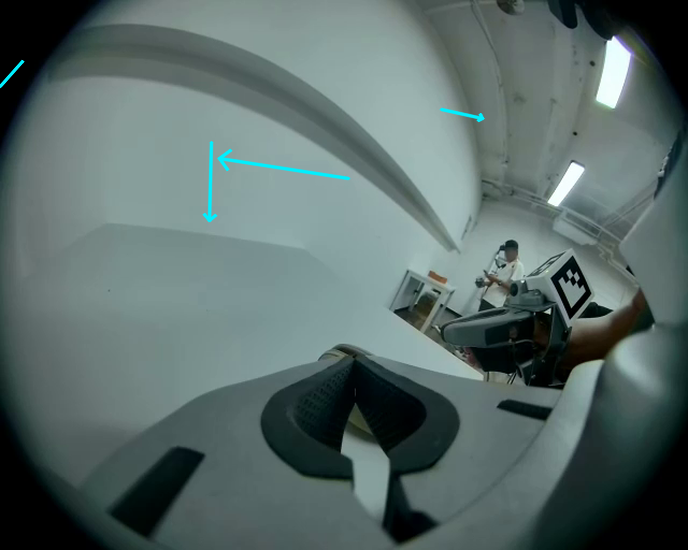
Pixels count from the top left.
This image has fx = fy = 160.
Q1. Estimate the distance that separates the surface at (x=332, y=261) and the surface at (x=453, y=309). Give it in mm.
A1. Approx. 4016 mm.

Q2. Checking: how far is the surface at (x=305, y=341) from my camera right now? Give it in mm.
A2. Approx. 291 mm.

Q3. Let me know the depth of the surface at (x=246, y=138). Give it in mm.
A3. Approx. 510 mm.

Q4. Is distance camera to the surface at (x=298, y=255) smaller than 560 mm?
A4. Nope.

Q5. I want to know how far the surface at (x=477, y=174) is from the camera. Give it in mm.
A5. Approx. 2381 mm.

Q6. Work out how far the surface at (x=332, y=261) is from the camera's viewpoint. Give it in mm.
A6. Approx. 1198 mm.

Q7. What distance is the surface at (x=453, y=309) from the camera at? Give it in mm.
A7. Approx. 3840 mm.

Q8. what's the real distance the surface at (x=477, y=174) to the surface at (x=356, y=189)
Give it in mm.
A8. Approx. 3105 mm.

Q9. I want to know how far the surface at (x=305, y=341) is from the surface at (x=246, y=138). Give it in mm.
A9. Approx. 840 mm.

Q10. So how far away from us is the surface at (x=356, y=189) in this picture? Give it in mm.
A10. Approx. 1036 mm.

